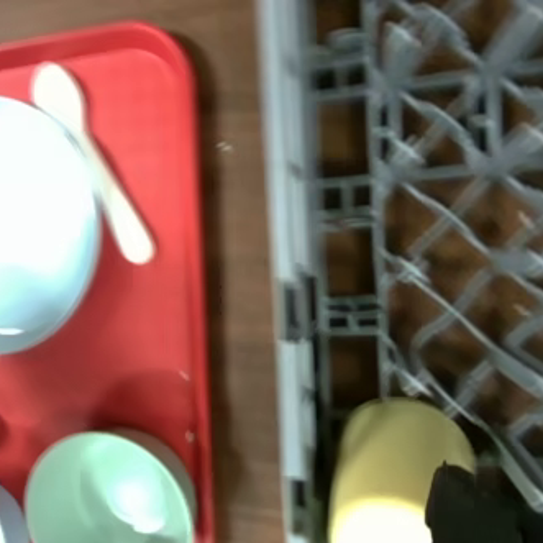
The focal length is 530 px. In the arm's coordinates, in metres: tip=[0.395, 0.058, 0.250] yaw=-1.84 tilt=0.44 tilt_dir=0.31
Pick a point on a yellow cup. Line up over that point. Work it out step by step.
Yellow cup: pixel (402, 437)
Where the gripper would land: (291, 347)
Error right in the picture ≈ 0.054 m
Error up in the picture ≈ -0.047 m
Picture right, in the arm's axes = (cos(yaw), sin(yaw)) = (cos(-1.84), sin(-1.84)) = (-0.266, -0.964)
Picture up, in the arm's axes = (-sin(yaw), cos(yaw)) = (0.964, -0.266)
Move = error right * picture right + error up * picture up = 0.054 * (-0.266, -0.964) + (-0.047) * (0.964, -0.266) = (-0.060, -0.040) m
Target = tip + move = (0.395, 0.058) + (-0.060, -0.040) = (0.335, 0.018) m
Length of the move = sqrt((-0.060)^2 + (-0.040)^2) = 0.072 m
Lined up before moving (within 0.02 m)? 0.072 >= 0.02, so no
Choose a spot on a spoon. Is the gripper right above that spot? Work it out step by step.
Spoon: pixel (56, 91)
Where the gripper would land: (291, 347)
Error right in the picture ≈ -0.173 m
Error up in the picture ≈ 0.158 m
Picture right, in the arm's axes = (cos(yaw), sin(yaw)) = (cos(-1.84), sin(-1.84)) = (-0.266, -0.964)
Picture up, in the arm's axes = (-sin(yaw), cos(yaw)) = (0.964, -0.266)
Move = error right * picture right + error up * picture up = -0.173 * (-0.266, -0.964) + 0.158 * (0.964, -0.266) = (0.198, 0.125) m
Target = tip + move = (0.395, 0.058) + (0.198, 0.125) = (0.593, 0.183) m
Length of the move = sqrt(0.198^2 + 0.125^2) = 0.234 m
Lined up (within 0.02 m)? 0.234 >= 0.02, so no
